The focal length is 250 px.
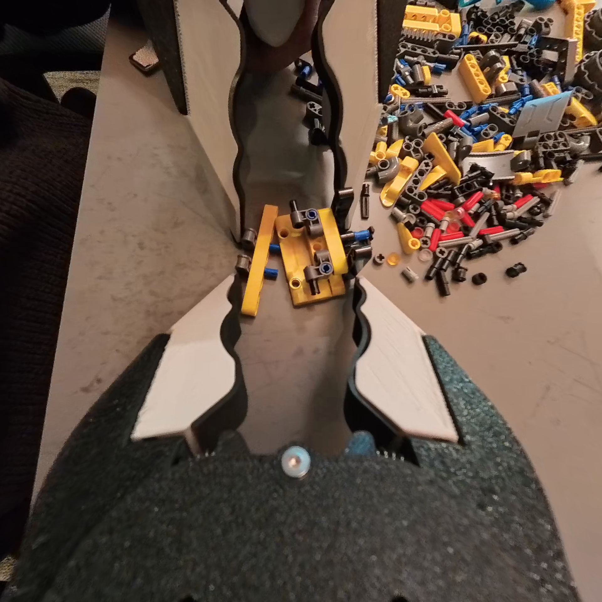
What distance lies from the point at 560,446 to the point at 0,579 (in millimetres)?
411

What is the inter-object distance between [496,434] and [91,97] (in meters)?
0.46

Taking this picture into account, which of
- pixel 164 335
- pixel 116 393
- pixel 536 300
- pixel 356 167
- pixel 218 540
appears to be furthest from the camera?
pixel 536 300

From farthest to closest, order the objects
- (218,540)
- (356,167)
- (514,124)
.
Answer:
(514,124) > (356,167) > (218,540)

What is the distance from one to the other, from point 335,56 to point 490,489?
15.7cm

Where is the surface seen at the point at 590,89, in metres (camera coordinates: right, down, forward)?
(0.228, -0.166, 0.199)

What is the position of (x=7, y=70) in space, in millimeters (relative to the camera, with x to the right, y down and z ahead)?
(-327, -257, 282)

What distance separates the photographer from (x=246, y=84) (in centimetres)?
18.8

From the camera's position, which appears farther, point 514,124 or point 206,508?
point 514,124

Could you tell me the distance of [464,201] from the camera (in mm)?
171

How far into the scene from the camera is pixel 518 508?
49 mm

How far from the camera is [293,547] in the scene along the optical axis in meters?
0.04

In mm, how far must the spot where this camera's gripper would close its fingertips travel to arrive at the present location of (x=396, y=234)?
72

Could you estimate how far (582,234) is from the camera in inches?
7.01

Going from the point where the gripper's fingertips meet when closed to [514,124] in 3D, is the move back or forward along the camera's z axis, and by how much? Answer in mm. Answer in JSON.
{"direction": "forward", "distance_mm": 33}

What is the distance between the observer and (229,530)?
0.04 m

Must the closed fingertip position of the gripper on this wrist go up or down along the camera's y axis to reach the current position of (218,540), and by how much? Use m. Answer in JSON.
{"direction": "down", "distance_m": 0.054}

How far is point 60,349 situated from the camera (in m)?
0.14

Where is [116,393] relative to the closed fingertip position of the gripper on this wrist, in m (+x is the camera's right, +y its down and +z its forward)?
(-0.051, 0.040, -0.083)

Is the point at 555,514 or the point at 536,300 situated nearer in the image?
the point at 555,514

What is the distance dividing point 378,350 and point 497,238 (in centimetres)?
14.7

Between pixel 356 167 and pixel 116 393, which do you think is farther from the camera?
pixel 356 167

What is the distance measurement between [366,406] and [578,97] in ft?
0.98

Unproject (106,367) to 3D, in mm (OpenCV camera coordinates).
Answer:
(-106, 36, 138)

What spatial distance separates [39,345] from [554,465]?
0.976ft

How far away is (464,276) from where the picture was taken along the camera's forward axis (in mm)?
159

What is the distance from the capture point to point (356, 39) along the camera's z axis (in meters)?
0.11
